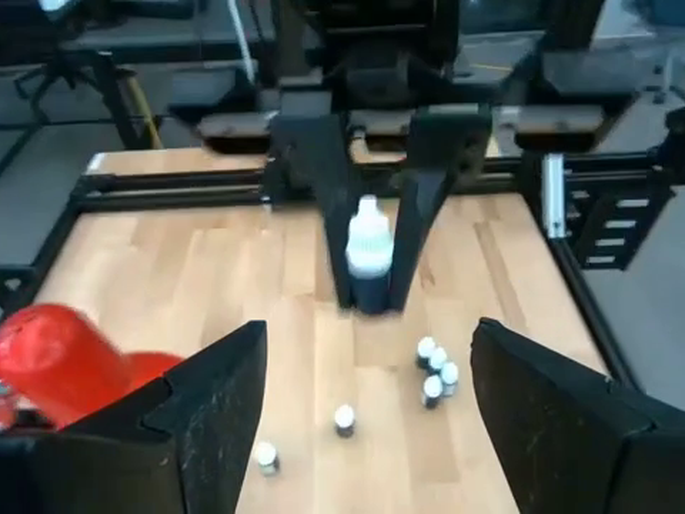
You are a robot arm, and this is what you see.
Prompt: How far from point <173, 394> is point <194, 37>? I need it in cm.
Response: 96.1 centimeters

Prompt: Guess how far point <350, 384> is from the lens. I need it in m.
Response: 0.517 meters

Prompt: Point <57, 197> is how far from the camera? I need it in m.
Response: 2.125 meters

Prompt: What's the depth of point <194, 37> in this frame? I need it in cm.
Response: 88.0 centimeters

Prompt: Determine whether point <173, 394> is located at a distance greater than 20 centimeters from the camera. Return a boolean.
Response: false

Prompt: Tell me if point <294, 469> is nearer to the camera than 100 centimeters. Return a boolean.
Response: true

